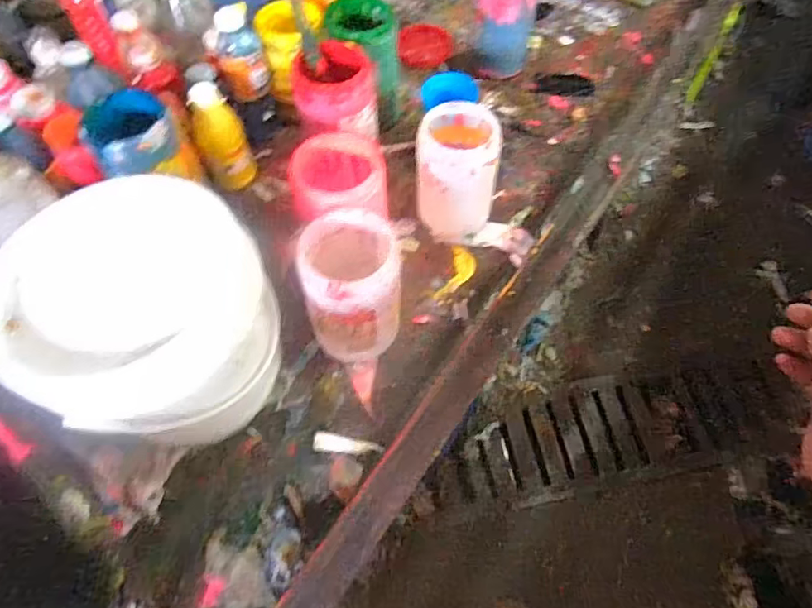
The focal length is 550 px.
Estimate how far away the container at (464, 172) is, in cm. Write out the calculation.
Endpoints: (463, 101), (449, 244)
Physical span ≈ 17.3 cm
Span in the image = sqrt((463 - 449)^2 + (244 - 101)^2) = 144 px
Depth = focal length * physical span / span in the image = 550 * 17.3 / 144 = 66.1 cm
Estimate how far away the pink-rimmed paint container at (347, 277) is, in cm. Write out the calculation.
Endpoints: (347, 209), (347, 364)
Physical span ≈ 16.1 cm
Span in the image = 364 - 209 = 155 px
Depth = focal length * physical span / span in the image = 550 * 16.1 / 155 = 57.1 cm
